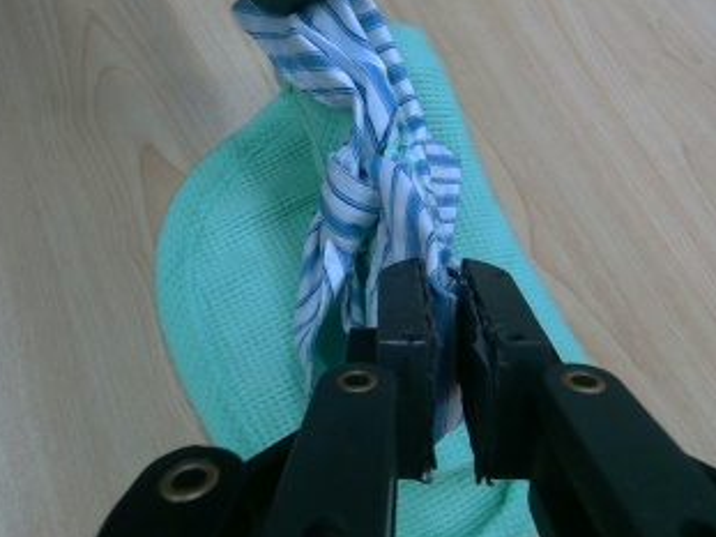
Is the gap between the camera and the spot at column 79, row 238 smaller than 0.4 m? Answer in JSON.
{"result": true}
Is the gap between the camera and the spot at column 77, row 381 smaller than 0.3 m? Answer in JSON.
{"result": true}
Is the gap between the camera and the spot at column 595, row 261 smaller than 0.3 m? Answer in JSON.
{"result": true}
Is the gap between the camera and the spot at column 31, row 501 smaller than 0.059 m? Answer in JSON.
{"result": false}
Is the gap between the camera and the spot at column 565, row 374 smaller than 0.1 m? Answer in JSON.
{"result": true}
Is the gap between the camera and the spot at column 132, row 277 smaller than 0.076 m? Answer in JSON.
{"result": false}
